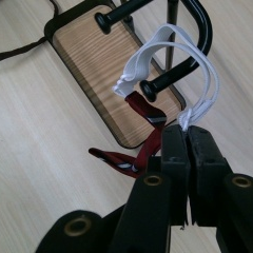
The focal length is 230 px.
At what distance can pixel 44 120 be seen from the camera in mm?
326

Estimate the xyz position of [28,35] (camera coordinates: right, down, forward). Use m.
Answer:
(-0.135, -0.128, 0.344)

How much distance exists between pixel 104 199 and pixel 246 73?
10.43 inches

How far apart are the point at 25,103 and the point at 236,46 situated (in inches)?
12.15

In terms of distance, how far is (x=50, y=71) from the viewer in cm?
33.4

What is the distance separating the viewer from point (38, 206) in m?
0.311

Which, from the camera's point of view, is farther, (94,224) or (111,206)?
(111,206)

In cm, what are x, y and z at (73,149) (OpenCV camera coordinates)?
(-6.9, 3.0, 31.7)

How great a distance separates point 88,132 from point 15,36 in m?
0.172

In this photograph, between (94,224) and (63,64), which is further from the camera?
(63,64)

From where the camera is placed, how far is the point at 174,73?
0.328ft

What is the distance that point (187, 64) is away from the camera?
0.098m

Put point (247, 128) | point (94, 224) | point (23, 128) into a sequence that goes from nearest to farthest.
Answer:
point (94, 224) → point (247, 128) → point (23, 128)

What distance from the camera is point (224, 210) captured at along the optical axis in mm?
64

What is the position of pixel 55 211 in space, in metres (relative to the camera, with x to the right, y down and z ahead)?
(-0.089, 0.109, 0.309)

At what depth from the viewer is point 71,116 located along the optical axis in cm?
32.3

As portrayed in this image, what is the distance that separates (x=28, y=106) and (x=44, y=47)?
0.283 ft

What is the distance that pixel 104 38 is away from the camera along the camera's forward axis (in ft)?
1.060

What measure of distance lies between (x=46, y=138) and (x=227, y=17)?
1.022 feet

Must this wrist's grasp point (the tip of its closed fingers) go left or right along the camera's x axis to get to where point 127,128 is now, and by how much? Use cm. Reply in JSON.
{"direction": "left", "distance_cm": 2.4}

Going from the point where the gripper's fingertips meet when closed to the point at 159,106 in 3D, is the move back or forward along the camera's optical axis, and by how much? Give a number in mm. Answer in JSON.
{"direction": "forward", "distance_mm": 195}

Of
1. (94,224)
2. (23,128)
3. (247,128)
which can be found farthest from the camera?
(23,128)

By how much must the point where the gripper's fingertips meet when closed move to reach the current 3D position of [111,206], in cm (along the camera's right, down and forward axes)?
(-4.5, 9.7, 19.4)

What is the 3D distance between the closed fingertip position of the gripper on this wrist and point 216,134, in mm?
218

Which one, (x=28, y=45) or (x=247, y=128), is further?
(x=28, y=45)

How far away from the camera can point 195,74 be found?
0.317 meters

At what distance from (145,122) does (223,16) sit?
201 millimetres
